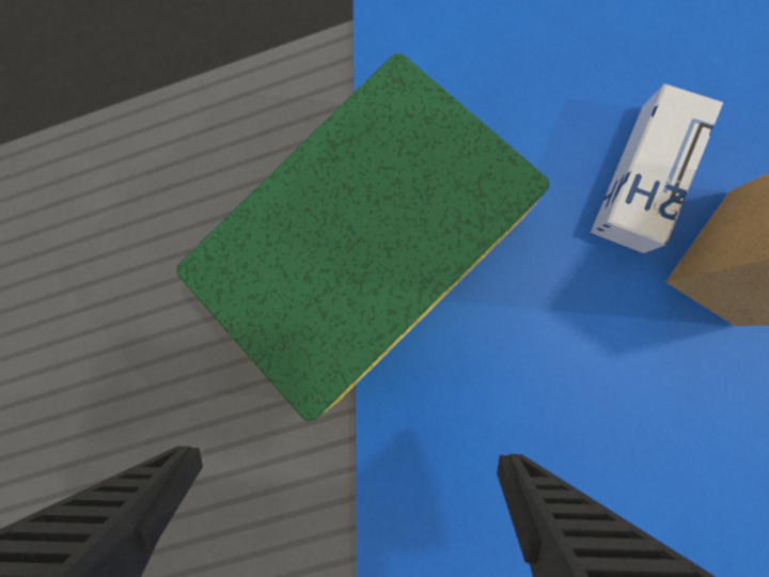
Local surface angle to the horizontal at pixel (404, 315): 0 degrees
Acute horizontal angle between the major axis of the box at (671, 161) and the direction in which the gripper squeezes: 67 degrees
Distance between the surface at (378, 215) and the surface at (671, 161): 10.6 cm
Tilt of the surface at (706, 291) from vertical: 0 degrees
